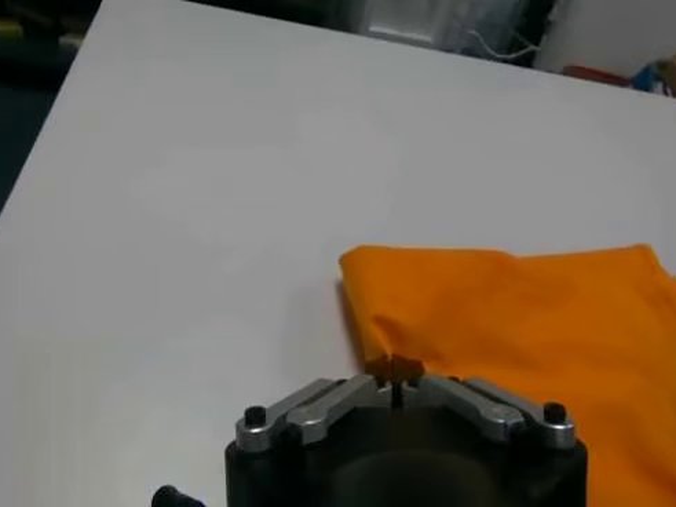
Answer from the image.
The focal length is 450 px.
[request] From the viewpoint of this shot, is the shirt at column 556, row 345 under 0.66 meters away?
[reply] yes
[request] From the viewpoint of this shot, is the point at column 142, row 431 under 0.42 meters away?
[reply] yes
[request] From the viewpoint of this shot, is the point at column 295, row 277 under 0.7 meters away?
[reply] yes
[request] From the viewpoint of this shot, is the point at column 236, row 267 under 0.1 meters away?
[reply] no
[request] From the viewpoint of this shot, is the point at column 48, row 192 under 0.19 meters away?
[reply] no
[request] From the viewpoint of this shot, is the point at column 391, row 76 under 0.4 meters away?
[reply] no
